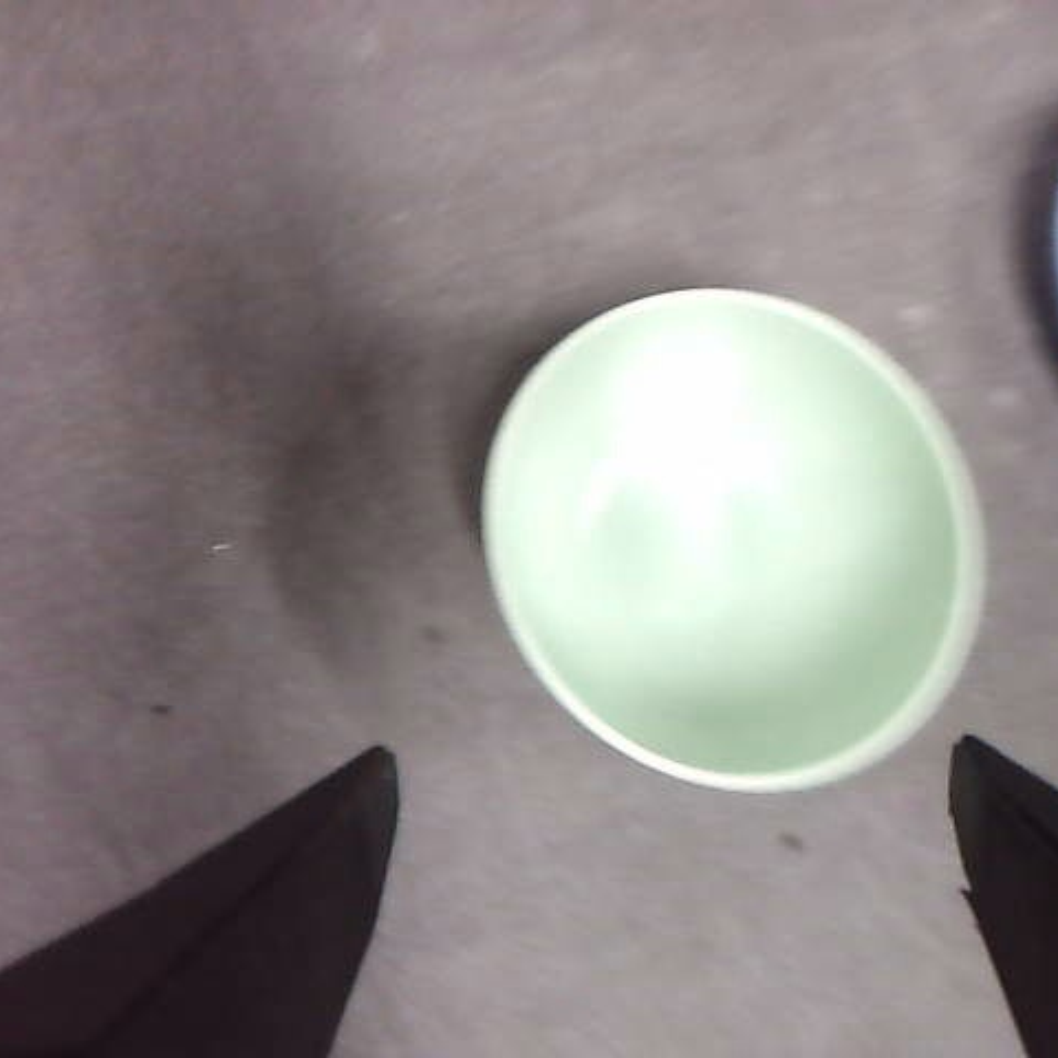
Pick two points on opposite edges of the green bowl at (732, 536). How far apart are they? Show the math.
Physical span ≈ 13.8 cm
Edge pixels: (732, 289), (732, 790)
Apparent span = 790 - 289 = 501 px
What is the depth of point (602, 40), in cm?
35.7
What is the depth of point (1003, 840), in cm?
10.3
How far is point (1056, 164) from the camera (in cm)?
39.5
